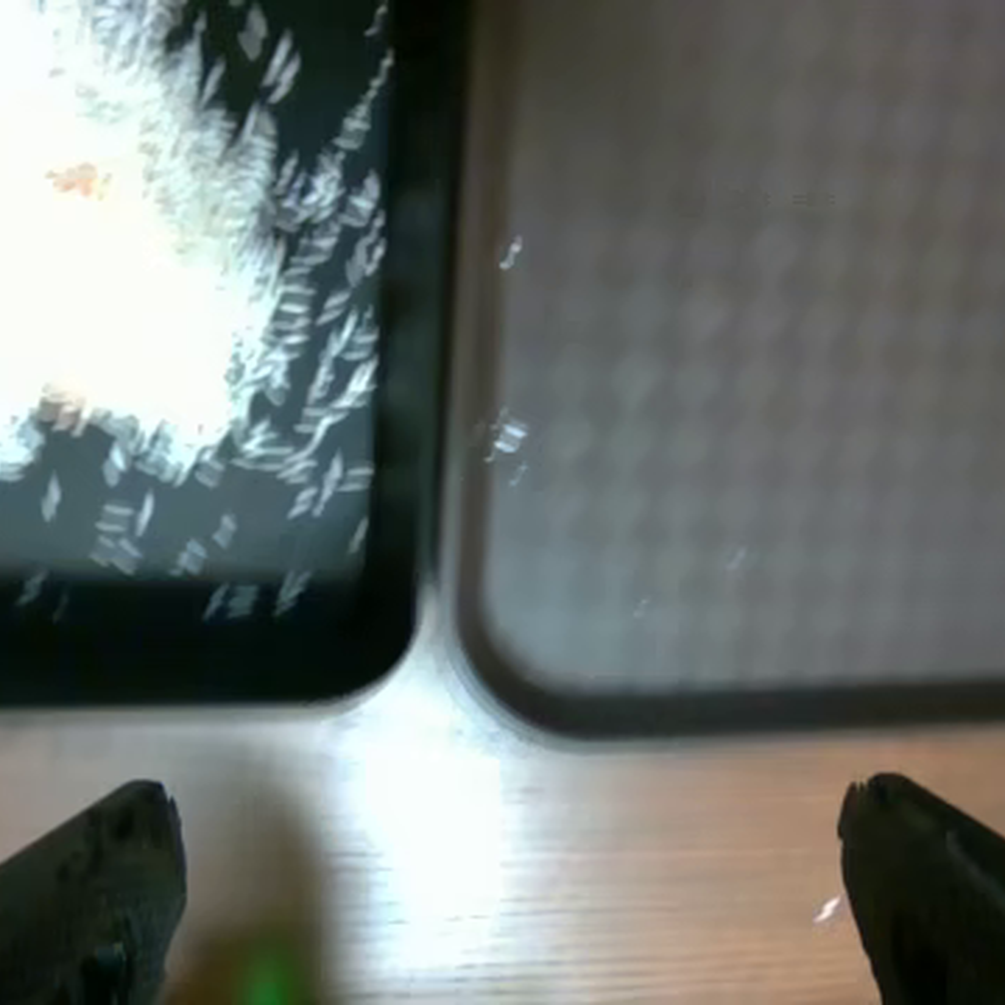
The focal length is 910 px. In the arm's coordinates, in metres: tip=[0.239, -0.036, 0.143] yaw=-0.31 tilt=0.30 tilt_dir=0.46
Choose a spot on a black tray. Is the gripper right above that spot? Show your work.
Black tray: at (925, 274)
Spot straight below the gripper: (376, 494)
Error right in the image ≈ 0.154 m
Error up in the image ≈ 0.059 m
Image right, in the arm's axes = (cos(yaw), sin(yaw)) = (cos(-0.31), sin(-0.31)) = (0.952, -0.305)
Image up, in the arm's axes = (-sin(yaw), cos(yaw)) = (0.305, 0.952)
Move = error right × image right + error up × image up = 0.154 × (0.952, -0.305) + 0.059 × (0.305, 0.952) = (0.165, 0.009) m
Target = tip + move = (0.239, -0.036) + (0.165, 0.009) = (0.404, -0.027) m
Length of the move = √(0.165² + 0.009²) = 0.165 m
Lined up (within 0.02 m)? 0.165 ≥ 0.02, so no
